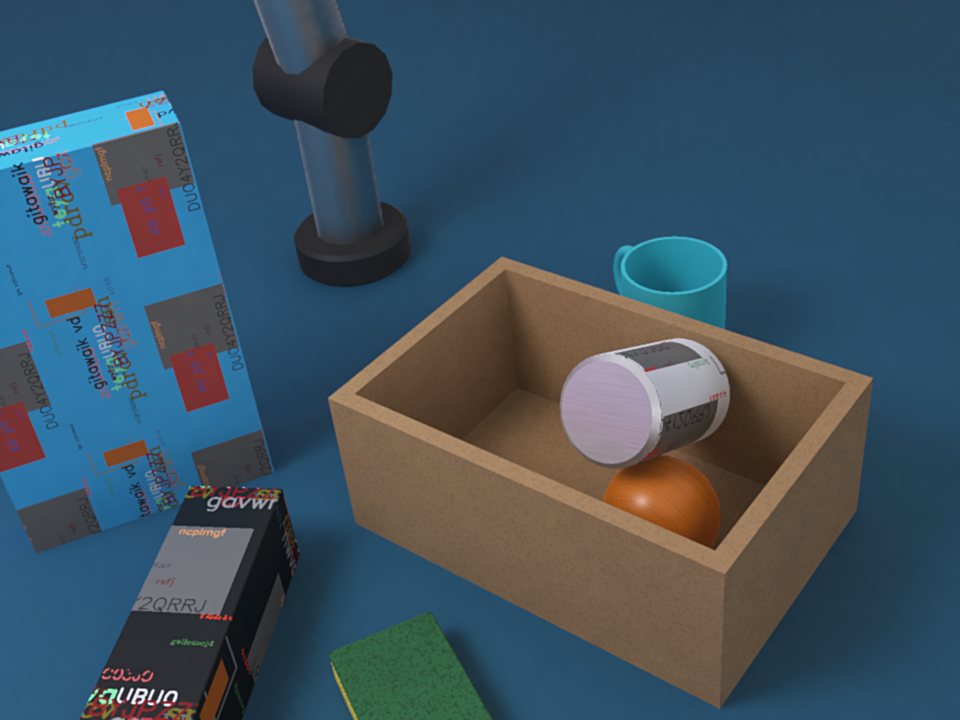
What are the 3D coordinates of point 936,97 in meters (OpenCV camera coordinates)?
(0.502, -0.288, 1.342)

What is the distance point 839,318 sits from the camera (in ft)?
3.421

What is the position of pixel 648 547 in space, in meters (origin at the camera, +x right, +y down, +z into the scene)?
(0.097, 0.108, 0.701)

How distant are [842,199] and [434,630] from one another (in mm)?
652

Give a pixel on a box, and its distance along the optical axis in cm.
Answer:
[113,327], 83.2 cm

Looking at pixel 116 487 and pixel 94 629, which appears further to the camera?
pixel 116 487

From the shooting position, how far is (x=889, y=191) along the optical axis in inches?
47.13

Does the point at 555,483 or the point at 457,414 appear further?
the point at 457,414

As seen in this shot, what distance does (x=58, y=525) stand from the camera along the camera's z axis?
0.903m

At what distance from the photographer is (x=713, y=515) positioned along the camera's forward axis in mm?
796

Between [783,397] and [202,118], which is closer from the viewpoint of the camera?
[783,397]

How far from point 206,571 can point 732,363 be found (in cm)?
37.9

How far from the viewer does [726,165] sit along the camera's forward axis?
4.160ft

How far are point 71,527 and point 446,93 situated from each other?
76.4 centimetres

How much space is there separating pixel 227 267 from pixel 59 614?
441 millimetres

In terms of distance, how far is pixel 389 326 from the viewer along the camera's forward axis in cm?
109.7

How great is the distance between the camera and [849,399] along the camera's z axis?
77.7cm

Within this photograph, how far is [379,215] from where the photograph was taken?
1.159 metres
